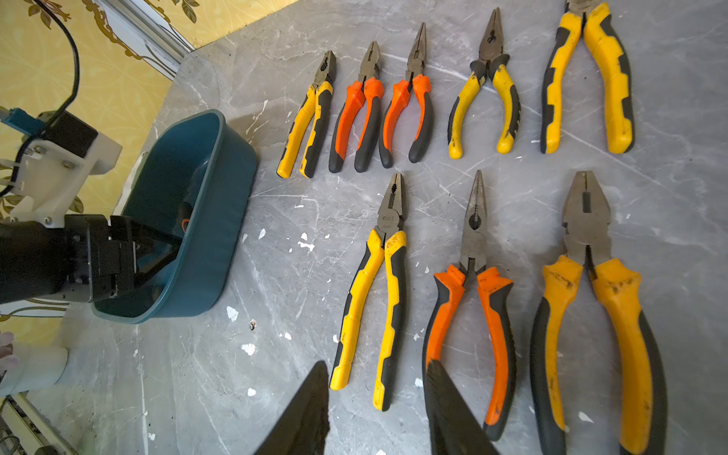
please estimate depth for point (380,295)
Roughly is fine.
Roughly 0.22 meters from the viewpoint.

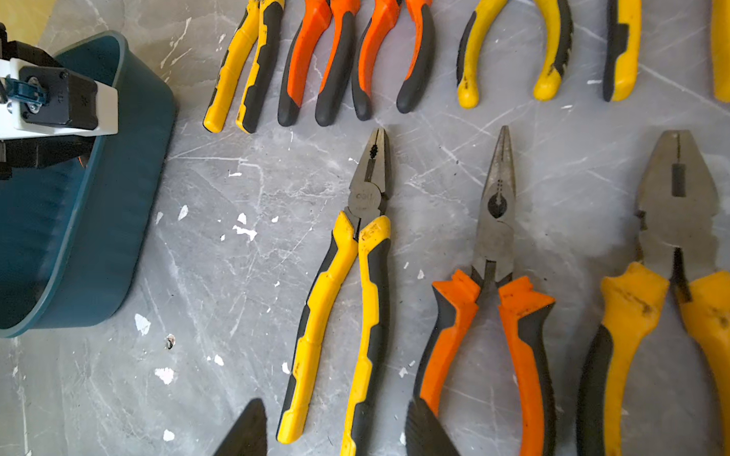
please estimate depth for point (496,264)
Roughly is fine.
Roughly 0.18 meters from the viewpoint.

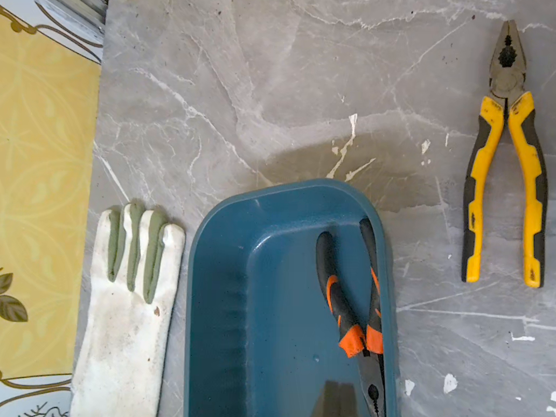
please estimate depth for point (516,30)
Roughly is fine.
Roughly 0.25 meters from the viewpoint.

